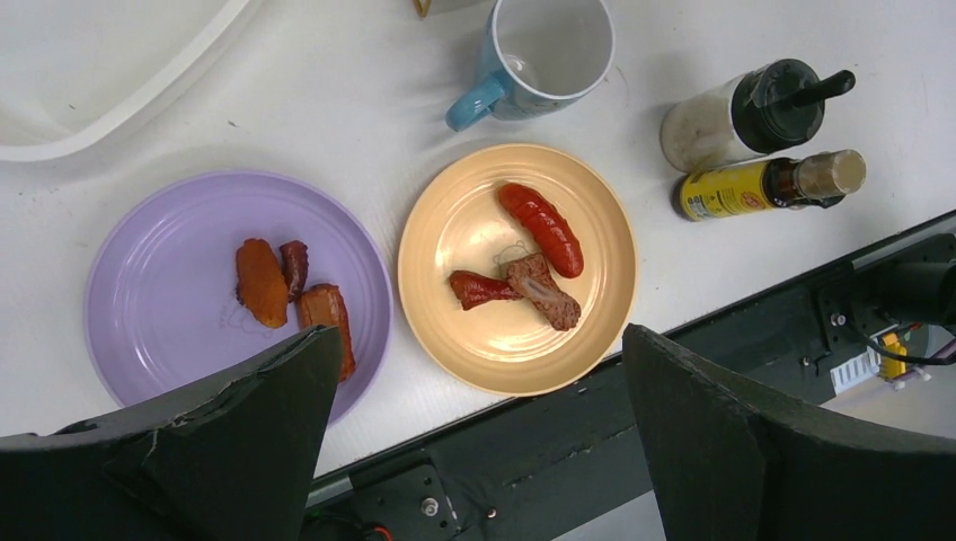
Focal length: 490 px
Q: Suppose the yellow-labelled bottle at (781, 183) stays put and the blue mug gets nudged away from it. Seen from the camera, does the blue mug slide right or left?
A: Left
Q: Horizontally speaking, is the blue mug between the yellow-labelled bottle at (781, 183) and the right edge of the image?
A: No
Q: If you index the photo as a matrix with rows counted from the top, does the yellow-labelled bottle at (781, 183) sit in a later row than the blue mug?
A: Yes
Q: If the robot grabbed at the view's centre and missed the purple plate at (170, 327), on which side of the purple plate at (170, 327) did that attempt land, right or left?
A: Right
